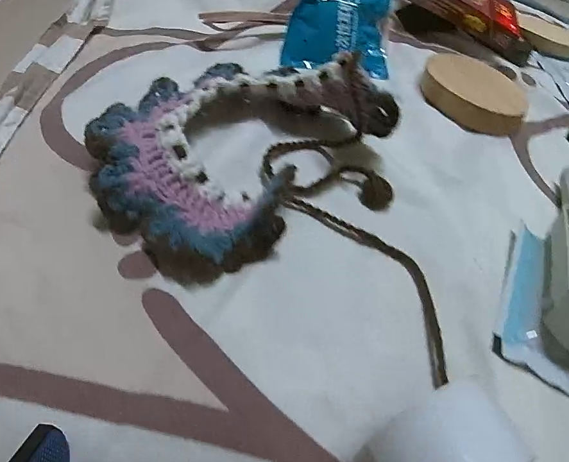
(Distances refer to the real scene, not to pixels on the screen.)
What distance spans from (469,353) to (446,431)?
0.056 meters

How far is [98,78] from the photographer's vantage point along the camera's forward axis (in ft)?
0.632

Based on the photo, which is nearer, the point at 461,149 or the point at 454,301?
the point at 454,301

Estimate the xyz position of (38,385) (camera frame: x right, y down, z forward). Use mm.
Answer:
(-76, 46, 98)

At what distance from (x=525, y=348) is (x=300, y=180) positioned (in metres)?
0.111

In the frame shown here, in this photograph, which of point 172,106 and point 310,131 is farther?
point 310,131

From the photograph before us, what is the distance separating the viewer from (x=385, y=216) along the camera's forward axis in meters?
0.158

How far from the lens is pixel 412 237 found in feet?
0.499

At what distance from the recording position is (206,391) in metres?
0.107

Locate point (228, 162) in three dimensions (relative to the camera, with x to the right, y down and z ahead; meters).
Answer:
(-0.023, -0.029, 0.161)

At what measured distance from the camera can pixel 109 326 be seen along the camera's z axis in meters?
0.114

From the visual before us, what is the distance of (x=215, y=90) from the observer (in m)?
0.159

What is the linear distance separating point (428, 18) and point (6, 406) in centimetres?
33.1

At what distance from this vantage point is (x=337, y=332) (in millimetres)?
126

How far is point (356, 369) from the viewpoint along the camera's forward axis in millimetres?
118

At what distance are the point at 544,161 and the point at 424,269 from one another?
12.3 cm

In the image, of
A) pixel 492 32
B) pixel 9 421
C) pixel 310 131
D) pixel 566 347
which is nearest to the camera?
pixel 9 421

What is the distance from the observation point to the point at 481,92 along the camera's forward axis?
19.8 centimetres

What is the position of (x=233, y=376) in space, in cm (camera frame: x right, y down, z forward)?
(-1.5, 4.3, 11.1)

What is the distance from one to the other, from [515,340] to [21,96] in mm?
251

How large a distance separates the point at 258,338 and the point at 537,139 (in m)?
0.206

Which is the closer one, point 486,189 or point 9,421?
point 9,421

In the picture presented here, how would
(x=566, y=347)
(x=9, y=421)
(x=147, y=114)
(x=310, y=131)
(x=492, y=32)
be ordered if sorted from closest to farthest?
(x=9, y=421)
(x=566, y=347)
(x=147, y=114)
(x=310, y=131)
(x=492, y=32)
